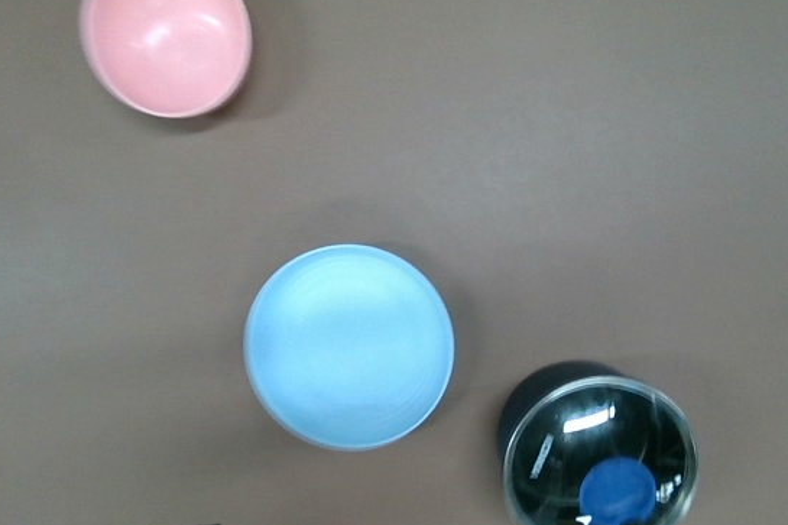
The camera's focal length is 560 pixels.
- width of the blue plate near <347, 334>? In millimeters, please.
- That'd be about 201 millimeters.
- Estimate the distance that separates the blue plate near <347, 334> and the pink plate near <168, 44>. In millimeters, please.
- About 312 millimeters apart.
